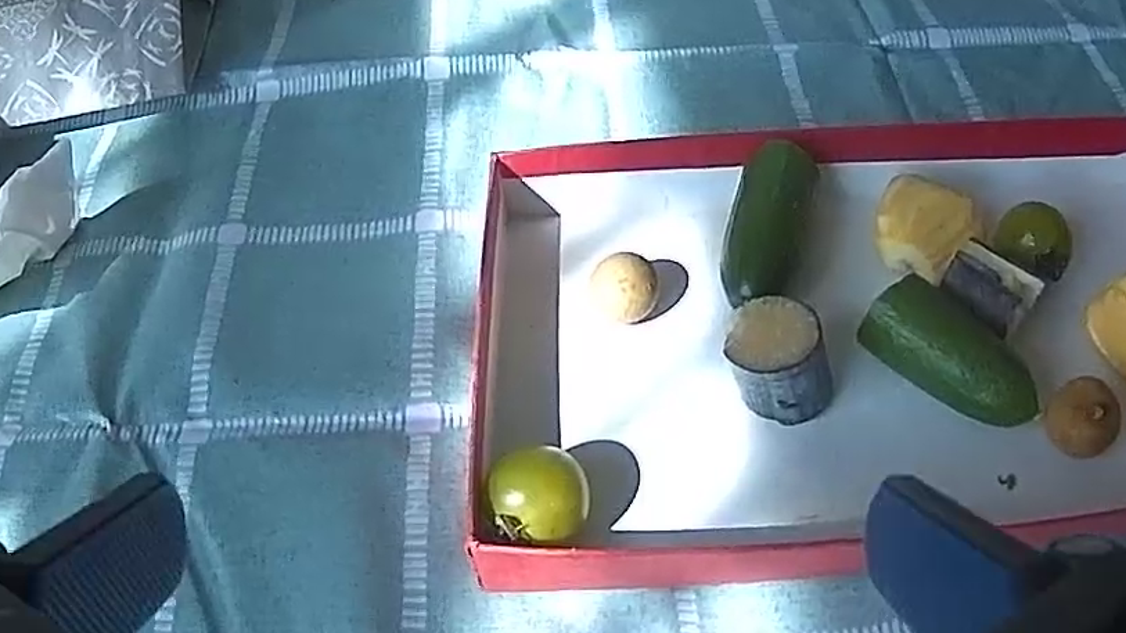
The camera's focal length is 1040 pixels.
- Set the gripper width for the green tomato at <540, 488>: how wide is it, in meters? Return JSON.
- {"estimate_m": 0.033}
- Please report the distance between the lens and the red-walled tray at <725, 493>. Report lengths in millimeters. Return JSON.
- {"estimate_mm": 344}
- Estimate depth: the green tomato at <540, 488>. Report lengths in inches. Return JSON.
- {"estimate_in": 12.5}
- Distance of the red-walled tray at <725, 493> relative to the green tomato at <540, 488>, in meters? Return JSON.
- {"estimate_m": 0.070}
